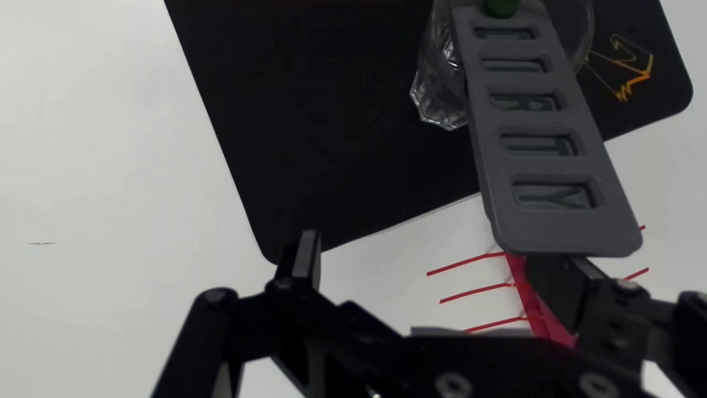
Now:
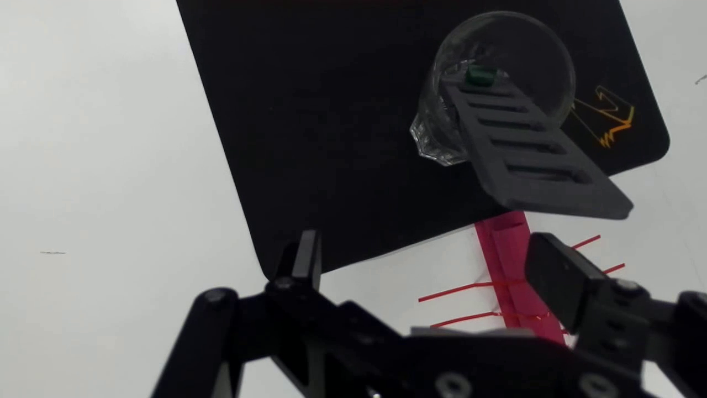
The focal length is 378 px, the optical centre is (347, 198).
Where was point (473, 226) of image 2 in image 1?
[480, 195]
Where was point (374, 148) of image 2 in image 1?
[372, 115]
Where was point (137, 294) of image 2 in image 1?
[131, 282]
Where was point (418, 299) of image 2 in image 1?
[427, 273]
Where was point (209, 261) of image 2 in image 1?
[204, 244]
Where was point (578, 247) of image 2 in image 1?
hidden
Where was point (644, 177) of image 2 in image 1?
[665, 132]
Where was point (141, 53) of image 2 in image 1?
[116, 26]
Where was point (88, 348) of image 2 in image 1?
[86, 339]
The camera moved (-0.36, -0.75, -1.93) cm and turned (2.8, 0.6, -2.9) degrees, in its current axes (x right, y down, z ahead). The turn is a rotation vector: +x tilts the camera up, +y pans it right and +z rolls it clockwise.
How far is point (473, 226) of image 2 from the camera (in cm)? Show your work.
Match in image 1: (480, 195)
Lens distortion: small
With the camera's turn undone = (480, 195) rotated by (-2.8, -0.6, 2.9) degrees = (475, 220)
Shift in y = 220 - 226 = -6 px, too small to triangulate
Depth ≈ 32.5 cm
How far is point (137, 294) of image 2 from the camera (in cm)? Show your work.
Match in image 1: (131, 282)
Lens distortion: small
With the camera's turn undone = (131, 282) rotated by (-2.8, -0.6, 2.9) degrees = (119, 291)
Shift in x = 119 - 137 = -18 px
Pixels from centre = 119 - 347 = -228 px
Depth = (focal length × move right - pixels from centre × move ahead) / shift = (378 × (-0.36) - (-228) × (-1.93)) / (-18) = (-136.08 - 440.04) / (-18) = -576.12 / (-18) = 32.0 cm
